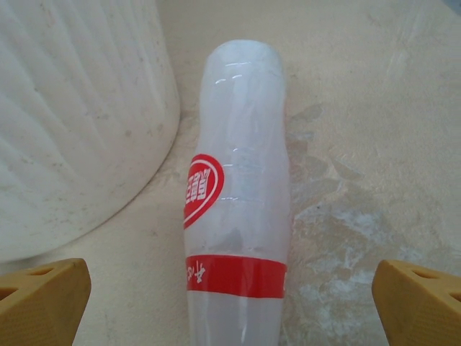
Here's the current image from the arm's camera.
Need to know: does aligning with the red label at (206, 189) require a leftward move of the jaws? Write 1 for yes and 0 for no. 1
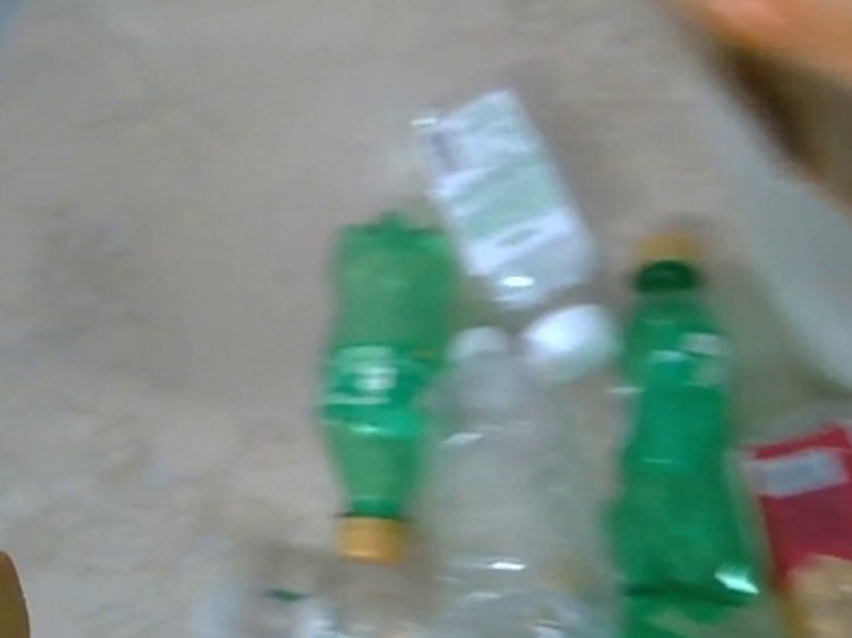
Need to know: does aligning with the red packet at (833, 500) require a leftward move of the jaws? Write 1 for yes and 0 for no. 0
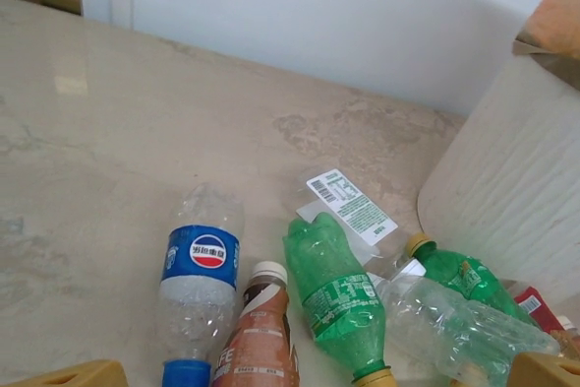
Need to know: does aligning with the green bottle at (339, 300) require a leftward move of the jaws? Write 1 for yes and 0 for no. 0
